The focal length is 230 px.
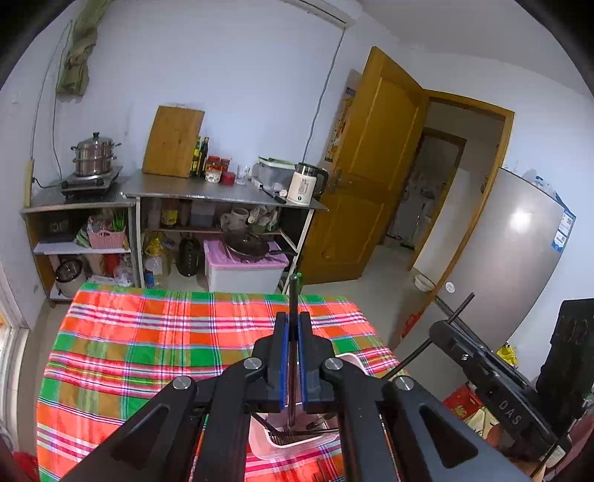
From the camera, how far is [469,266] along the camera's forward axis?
882 mm

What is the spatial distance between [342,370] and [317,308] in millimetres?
536

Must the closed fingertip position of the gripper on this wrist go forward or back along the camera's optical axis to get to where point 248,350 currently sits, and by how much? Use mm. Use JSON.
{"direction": "forward", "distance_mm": 281}

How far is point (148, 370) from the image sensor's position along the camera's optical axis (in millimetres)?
293

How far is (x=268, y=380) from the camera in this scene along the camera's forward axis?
2.96 inches

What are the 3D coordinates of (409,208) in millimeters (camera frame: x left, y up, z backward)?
(-1975, 864, -3501)

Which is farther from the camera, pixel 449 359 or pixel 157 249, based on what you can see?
pixel 157 249

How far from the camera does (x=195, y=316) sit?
1.482 feet

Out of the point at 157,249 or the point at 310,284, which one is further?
the point at 310,284

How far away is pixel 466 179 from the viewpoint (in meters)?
2.106

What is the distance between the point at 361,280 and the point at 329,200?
1.078m

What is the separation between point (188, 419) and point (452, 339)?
173 mm

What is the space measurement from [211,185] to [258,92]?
72.7 cm

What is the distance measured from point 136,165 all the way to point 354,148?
1.465 m

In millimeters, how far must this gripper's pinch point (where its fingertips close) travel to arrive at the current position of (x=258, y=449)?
259

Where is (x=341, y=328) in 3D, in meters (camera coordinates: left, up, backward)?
(-0.117, -0.174, -0.545)

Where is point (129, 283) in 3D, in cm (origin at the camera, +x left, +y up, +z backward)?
(100.2, -14.7, -112.2)

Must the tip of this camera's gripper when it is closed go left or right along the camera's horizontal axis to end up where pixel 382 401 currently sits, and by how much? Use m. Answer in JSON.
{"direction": "right", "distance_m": 0.030}

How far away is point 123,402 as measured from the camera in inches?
8.86

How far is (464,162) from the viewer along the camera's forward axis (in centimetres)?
207.8

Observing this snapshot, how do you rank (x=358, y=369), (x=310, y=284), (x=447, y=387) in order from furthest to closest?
(x=310, y=284) → (x=447, y=387) → (x=358, y=369)

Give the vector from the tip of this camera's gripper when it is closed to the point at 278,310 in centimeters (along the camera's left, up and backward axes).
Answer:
(4.0, -9.1, -41.9)

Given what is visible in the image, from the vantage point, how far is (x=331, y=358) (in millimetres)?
82

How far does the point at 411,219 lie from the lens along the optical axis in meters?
3.642

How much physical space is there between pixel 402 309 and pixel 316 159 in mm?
1612

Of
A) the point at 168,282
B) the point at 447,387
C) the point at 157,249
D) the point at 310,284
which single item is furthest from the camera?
the point at 310,284

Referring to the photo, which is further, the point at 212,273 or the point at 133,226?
the point at 212,273
